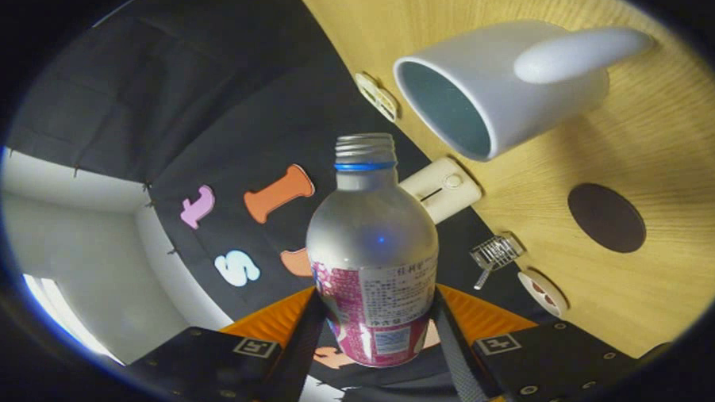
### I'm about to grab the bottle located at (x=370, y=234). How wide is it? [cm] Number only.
5.9

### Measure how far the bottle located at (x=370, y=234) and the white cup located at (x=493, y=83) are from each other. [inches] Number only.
3.3

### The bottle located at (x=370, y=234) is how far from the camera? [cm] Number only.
10.2

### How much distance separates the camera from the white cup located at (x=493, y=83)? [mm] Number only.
82

